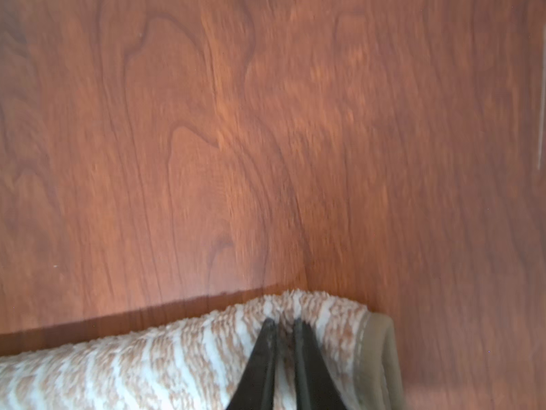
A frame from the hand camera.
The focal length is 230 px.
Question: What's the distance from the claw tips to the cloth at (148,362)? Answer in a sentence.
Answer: The straight-line distance between the gripper tips and the cloth at (148,362) is 6.5 cm.

